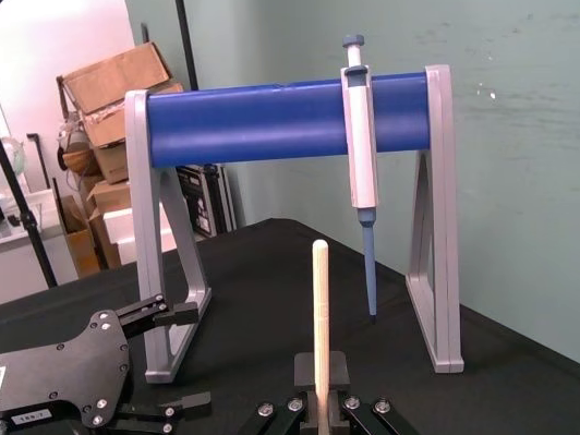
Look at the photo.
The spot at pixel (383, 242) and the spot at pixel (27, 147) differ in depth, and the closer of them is the spot at pixel (383, 242).
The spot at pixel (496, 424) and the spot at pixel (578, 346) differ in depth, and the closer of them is the spot at pixel (496, 424).
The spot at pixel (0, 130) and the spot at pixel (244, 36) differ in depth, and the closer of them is the spot at pixel (244, 36).
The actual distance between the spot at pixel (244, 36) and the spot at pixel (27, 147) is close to 1536 mm.
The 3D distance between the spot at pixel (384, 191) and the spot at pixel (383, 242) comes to 134 mm.
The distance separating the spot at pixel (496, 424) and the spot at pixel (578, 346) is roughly 454 mm.
